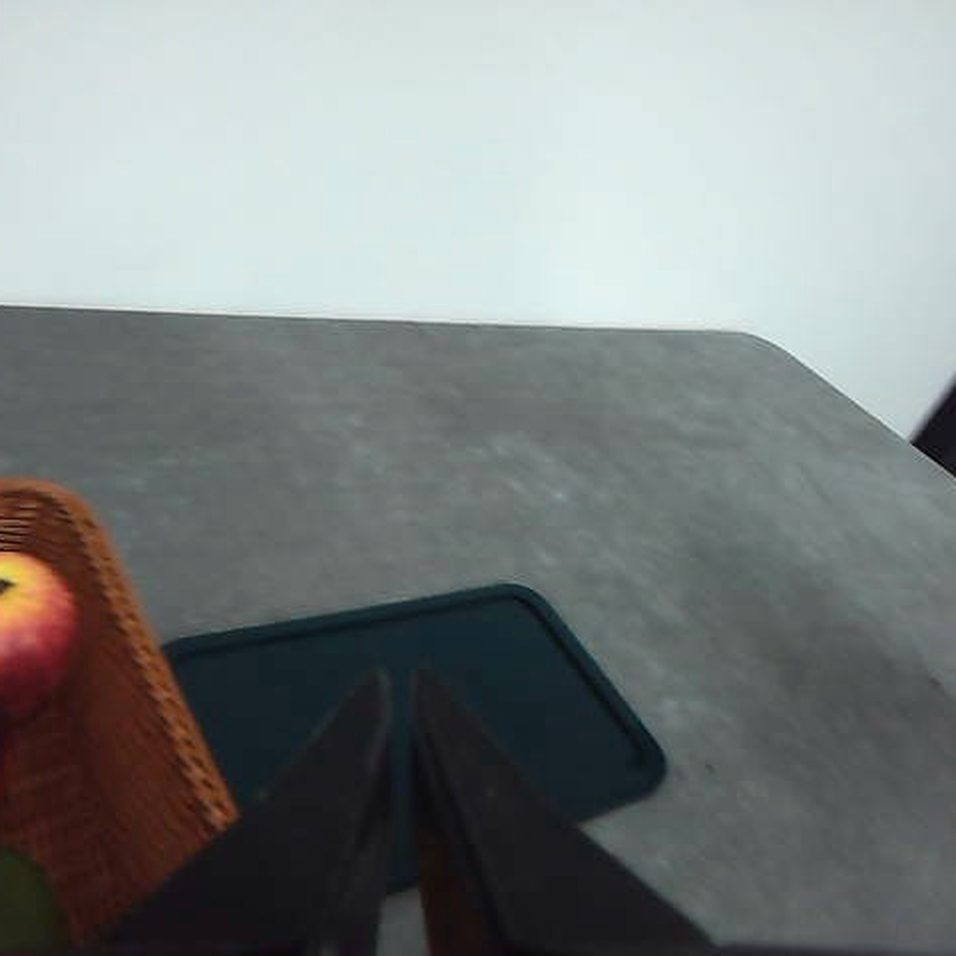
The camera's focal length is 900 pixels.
depth from camera for the basket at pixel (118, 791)
Report lengths in cm. Number only. Answer: 39.2
depth from camera for the dark tray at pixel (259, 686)
Report lengths in cm. Number only. Answer: 49.2
what in-plane offset gets the end effector aligned with the basket in the wrist cam view
Report lengths in cm. Answer: left by 12.3, down by 19.3
